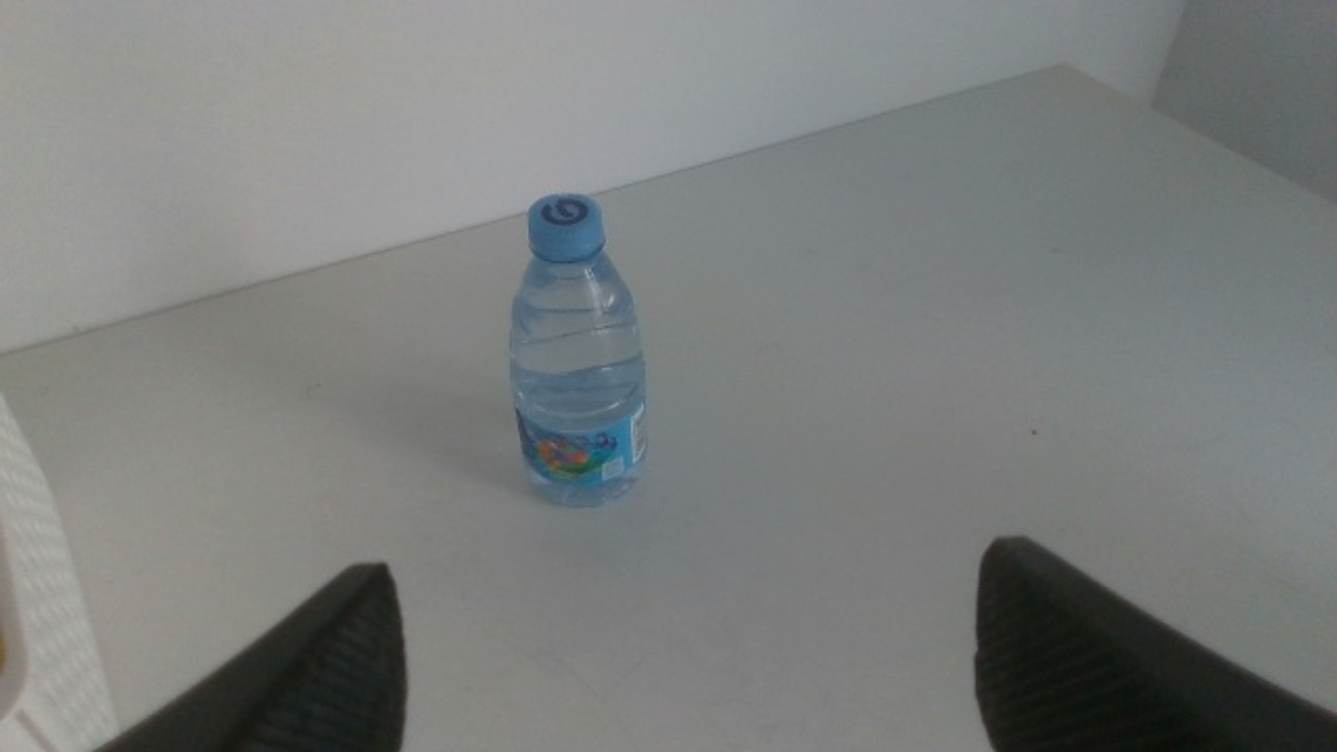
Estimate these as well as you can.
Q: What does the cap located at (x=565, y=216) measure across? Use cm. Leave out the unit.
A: 3.0
